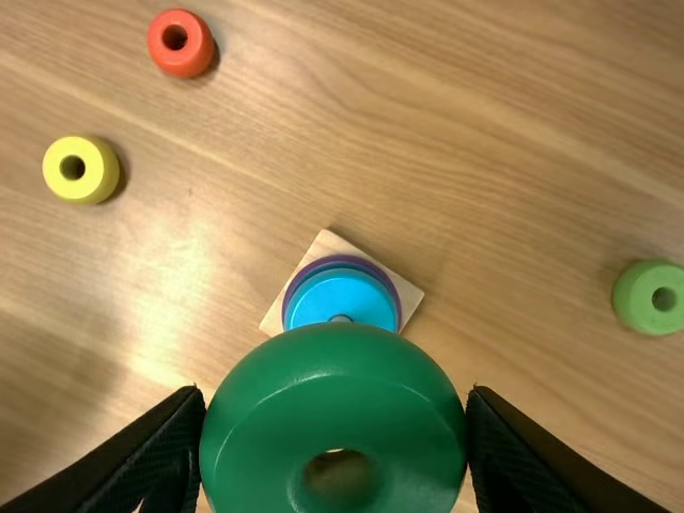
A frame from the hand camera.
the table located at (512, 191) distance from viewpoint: 29.8 cm.
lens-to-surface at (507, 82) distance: 29.3 cm.
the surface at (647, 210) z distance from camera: 29.8 cm.
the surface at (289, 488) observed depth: 8.2 cm.
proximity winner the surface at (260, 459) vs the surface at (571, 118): The surface at (260, 459).
